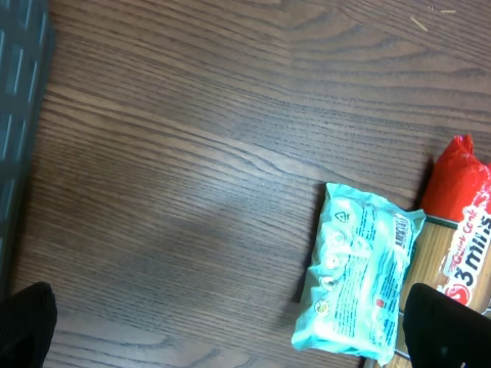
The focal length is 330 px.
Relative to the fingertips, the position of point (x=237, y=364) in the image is lower.
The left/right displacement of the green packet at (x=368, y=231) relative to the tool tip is 11 cm right.
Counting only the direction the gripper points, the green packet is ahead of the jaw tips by 14 cm.
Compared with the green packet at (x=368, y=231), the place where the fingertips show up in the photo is lower.
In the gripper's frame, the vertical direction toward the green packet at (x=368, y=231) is down.
